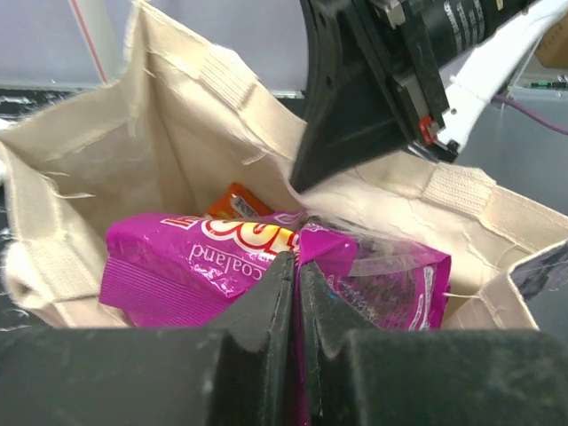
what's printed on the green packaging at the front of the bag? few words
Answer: It's magenta, not green; yellow-and-red logo.
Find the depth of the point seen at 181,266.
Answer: About 15.8 cm.
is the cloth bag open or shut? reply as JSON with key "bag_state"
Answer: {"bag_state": "open"}
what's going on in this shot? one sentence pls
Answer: A gripper is at a beige cloth bag with shiny magenta snack packaging and a small orange item inside, and a black robot gripper is visible above it.
